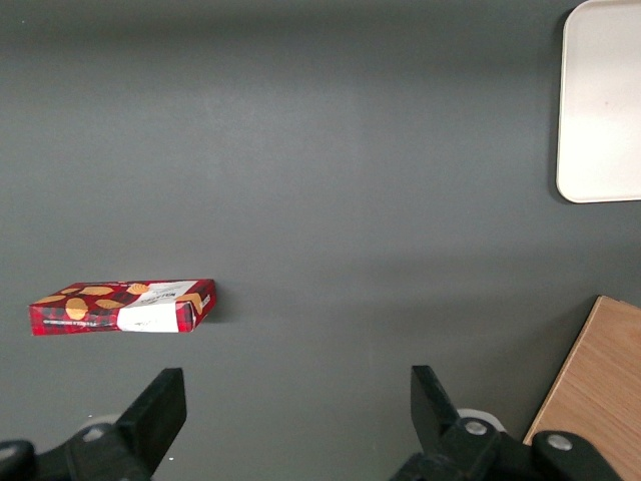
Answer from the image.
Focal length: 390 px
Query: closer to camera: the red-and-white carton at (124, 307) or point (393, 334)?
Result: red-and-white carton at (124, 307)
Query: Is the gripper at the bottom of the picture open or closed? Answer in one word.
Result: Open
Query: the depth at point (511, 148) (cm)?
Result: 53.9
Query: I'm trying to tell which is farther from the camera, point (224, 394) or point (486, 47).
Result: point (224, 394)
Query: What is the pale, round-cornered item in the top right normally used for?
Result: It looks like a tray, which is normally used for holding or carrying things.
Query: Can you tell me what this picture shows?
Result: A red patterned box with a blank white label lies on a grey surface, with a pale tray and a wooden piece at the right and black gripper fingers at the bottom.
